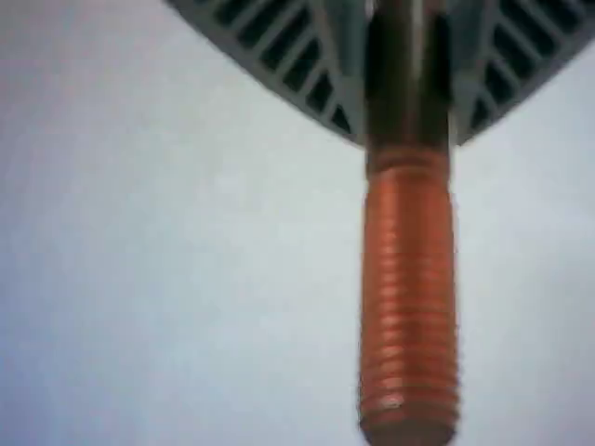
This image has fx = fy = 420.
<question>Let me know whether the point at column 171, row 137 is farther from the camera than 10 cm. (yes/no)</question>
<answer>yes</answer>
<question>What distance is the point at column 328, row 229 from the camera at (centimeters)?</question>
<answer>18.2 cm</answer>
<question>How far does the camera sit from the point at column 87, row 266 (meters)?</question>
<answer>0.193 m</answer>
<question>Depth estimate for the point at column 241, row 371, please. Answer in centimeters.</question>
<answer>22.5 cm</answer>
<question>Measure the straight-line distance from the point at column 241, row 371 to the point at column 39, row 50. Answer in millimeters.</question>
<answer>171 mm</answer>
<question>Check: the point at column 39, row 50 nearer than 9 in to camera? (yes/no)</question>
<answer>yes</answer>
